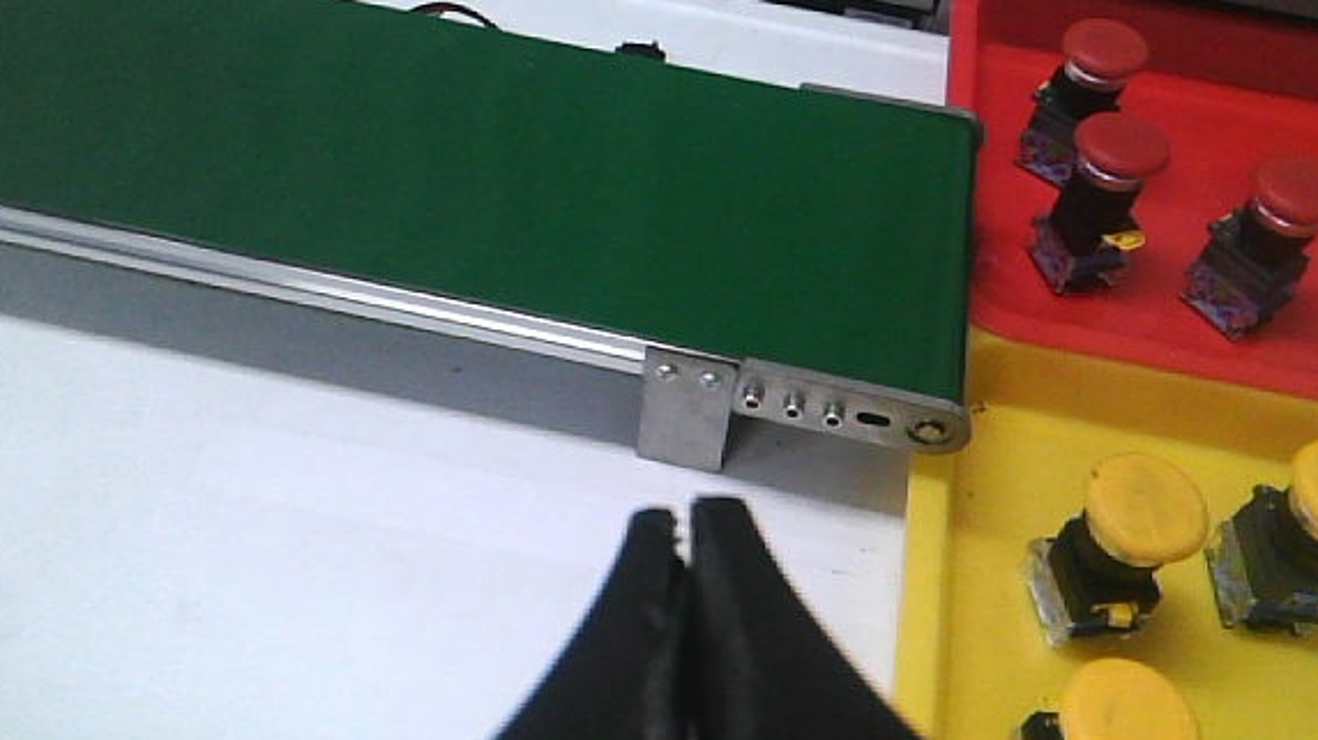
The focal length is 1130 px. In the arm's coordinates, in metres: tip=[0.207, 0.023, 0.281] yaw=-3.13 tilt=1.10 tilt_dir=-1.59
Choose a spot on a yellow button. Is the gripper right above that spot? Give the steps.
Yellow button: pixel (1132, 736)
Going straight down, the gripper lands: below the picture
Error right in the picture ≈ 0.127 m
Error up in the picture ≈ 0.063 m
Picture right, in the arm's axes = (cos(yaw), sin(yaw)) = (cos(-3.13), sin(-3.13)) = (-1.000, -0.012)
Picture up, in the arm's axes = (-sin(yaw), cos(yaw)) = (0.012, -1.000)
Move = error right × picture right + error up × picture up = 0.127 × (-1.000, -0.012) + 0.063 × (0.012, -1.000) = (-0.126, -0.065) m
Target = tip + move = (0.207, 0.023) + (-0.126, -0.065) = (0.081, -0.042) m
Distance to move = √((-0.126)² + (-0.065)²) = 0.142 m
Lined up (within 0.02 m)? 0.142 ≥ 0.02, so no
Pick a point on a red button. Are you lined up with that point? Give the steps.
Red button: pixel (1123, 146)
Going straight down, the gripper lands: below the picture
Error right in the picture ≈ 0.185 m
Error up in the picture ≈ 0.297 m
Picture right, in the arm's axes = (cos(yaw), sin(yaw)) = (cos(-3.13), sin(-3.13)) = (-1.000, -0.012)
Picture up, in the arm's axes = (-sin(yaw), cos(yaw)) = (0.012, -1.000)
Move = error right × picture right + error up × picture up = 0.185 × (-1.000, -0.012) + 0.297 × (0.012, -1.000) = (-0.181, -0.299) m
Target = tip + move = (0.207, 0.023) + (-0.181, -0.299) = (0.026, -0.276) m
Distance to move = √((-0.181)² + (-0.299)²) = 0.350 m
Lined up (within 0.02 m)? 0.350 ≥ 0.02, so no
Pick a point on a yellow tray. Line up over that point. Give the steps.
Yellow tray: pixel (1312, 718)
Going straight down, the gripper lands: below the picture
Error right in the picture ≈ 0.225 m
Error up in the picture ≈ 0.099 m
Picture right, in the arm's axes = (cos(yaw), sin(yaw)) = (cos(-3.13), sin(-3.13)) = (-1.000, -0.012)
Picture up, in the arm's axes = (-sin(yaw), cos(yaw)) = (0.012, -1.000)
Move = error right × picture right + error up × picture up = 0.225 × (-1.000, -0.012) + 0.099 × (0.012, -1.000) = (-0.224, -0.102) m
Target = tip + move = (0.207, 0.023) + (-0.224, -0.102) = (-0.017, -0.079) m
Distance to move = √((-0.224)² + (-0.102)²) = 0.246 m
Already lined up (within 0.02 m)? 0.246 ≥ 0.02, so no
